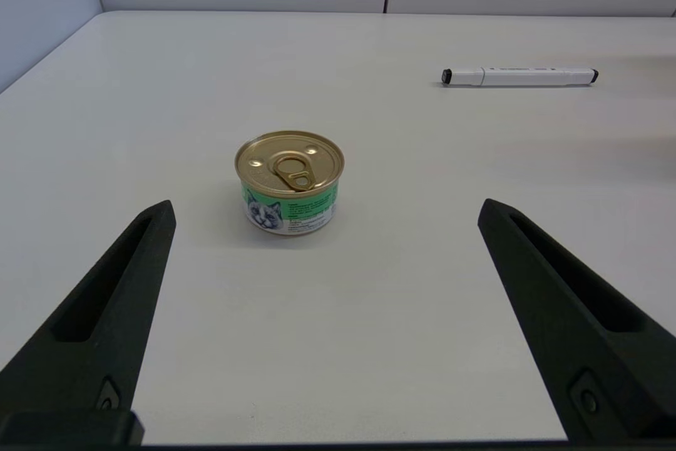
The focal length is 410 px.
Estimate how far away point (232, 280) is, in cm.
22.1
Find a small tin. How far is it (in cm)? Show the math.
Position in the image: (288, 161)
Edges: (241, 182), (337, 182)
Apparent size = 337 − 241 = 96 px
True size ≈ 5.4 cm
Distance from the camera = focal length × true size / apparent size = 410 × 5.4 / 96 = 23.1 cm
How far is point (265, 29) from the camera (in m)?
0.519
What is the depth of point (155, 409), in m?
0.170
